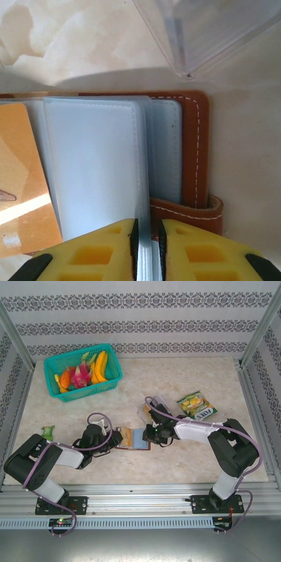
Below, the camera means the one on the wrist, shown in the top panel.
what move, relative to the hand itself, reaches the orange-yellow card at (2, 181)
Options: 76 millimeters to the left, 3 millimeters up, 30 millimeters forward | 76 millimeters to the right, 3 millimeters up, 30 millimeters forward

76 millimeters to the left, 3 millimeters up, 30 millimeters forward

